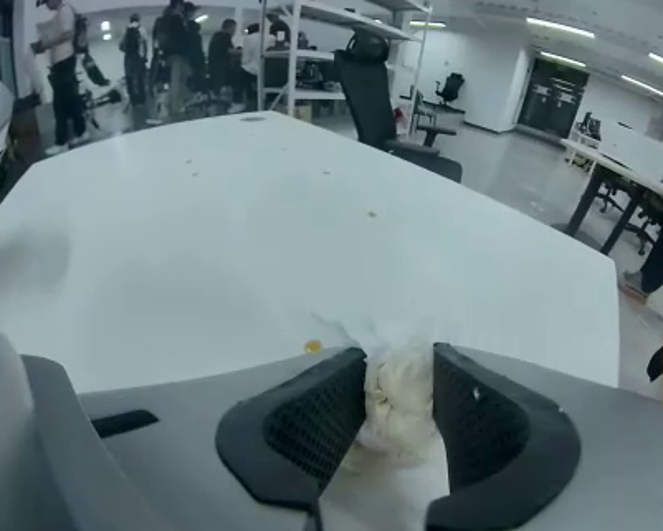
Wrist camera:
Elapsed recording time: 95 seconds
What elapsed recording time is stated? 95 seconds.
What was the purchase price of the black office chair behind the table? The photo cannot show that.
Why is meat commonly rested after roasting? Resting helps the meat retain its juices when it is carved.
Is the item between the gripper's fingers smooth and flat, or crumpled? It is crumpled.
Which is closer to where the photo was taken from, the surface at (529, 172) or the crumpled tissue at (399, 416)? crumpled tissue at (399, 416)
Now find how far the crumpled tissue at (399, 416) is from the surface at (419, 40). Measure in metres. 3.72
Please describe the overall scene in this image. A gripper with two dark, textured fingers holds a crumpled, whitish item over a white table scattered with a few small crumbs or bits. Behind the table are a black office chair, a white shelving unit and several people standing in a bright indoor space. Further desks and chairs are visible on the right.
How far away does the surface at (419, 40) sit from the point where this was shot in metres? 2.25
